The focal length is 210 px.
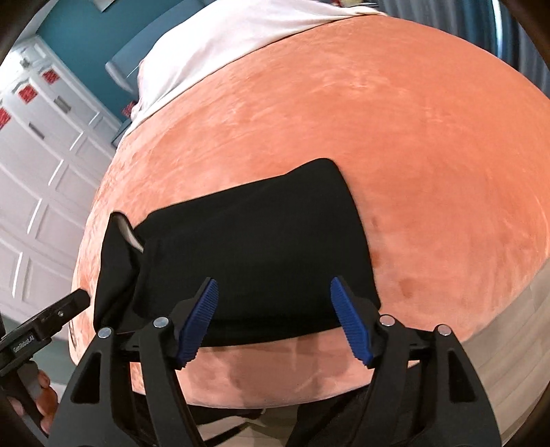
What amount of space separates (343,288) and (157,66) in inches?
51.78

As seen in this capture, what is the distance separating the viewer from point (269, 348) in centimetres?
16.3

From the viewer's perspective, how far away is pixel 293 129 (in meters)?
0.293

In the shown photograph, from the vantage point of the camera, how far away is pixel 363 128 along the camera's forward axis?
0.238m

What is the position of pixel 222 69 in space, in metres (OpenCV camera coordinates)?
(-0.223, -0.671, 0.711)

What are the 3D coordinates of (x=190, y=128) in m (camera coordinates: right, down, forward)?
(-0.221, -0.255, 0.485)

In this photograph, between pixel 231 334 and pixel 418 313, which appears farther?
pixel 231 334

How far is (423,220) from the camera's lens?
0.157m

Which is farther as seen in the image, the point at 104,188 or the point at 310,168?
the point at 104,188

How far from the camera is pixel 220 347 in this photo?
180 millimetres

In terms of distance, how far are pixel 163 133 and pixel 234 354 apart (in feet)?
2.205

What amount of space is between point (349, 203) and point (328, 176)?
40mm

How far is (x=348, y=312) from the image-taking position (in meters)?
0.085

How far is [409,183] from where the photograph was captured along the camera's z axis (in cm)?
17.7

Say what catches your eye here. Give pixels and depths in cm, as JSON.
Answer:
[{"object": "black pants", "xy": [254, 251], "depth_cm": 20.2}, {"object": "orange blanket", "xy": [378, 144], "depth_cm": 21.6}]

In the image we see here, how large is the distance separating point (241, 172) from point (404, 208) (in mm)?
219

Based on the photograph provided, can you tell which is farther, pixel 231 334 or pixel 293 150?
pixel 293 150

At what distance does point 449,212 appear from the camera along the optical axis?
14.6 cm
